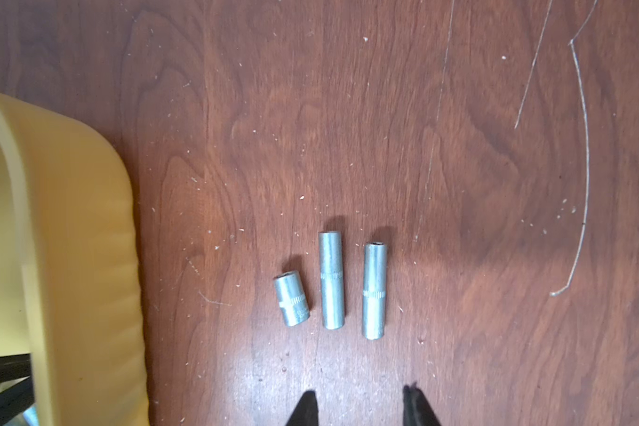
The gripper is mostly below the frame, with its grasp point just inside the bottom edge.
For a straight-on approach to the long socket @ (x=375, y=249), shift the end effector 3 mm right and 11 mm up.
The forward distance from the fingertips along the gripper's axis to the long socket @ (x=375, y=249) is 72 mm.
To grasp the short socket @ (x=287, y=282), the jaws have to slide left.
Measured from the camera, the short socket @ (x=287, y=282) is 160 mm away.
